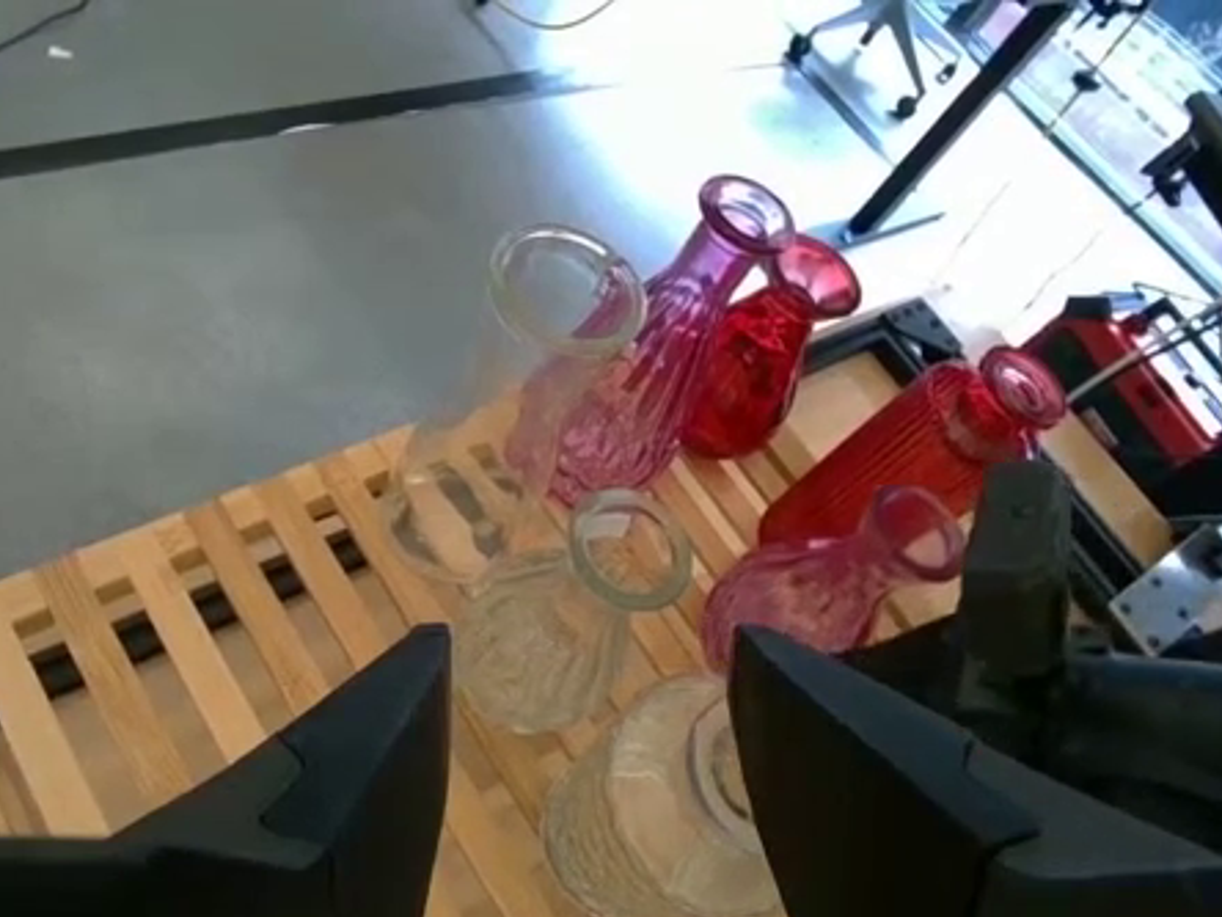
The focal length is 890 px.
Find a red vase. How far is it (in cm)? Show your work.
Location: (747, 386)
Edges: (698, 452), (830, 249)
Size in the image = sqrt((830 - 698)**2 + (452 - 249)**2) = 242 px
True size ~ 11.0 cm
Depth = focal length * true size / size in the image = 890 * 11.0 / 242 = 40.5 cm
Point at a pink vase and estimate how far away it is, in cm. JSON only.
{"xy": [628, 417], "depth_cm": 35.3}
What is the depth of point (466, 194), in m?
2.089
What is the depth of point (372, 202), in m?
1.971
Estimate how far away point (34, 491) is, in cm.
138.5
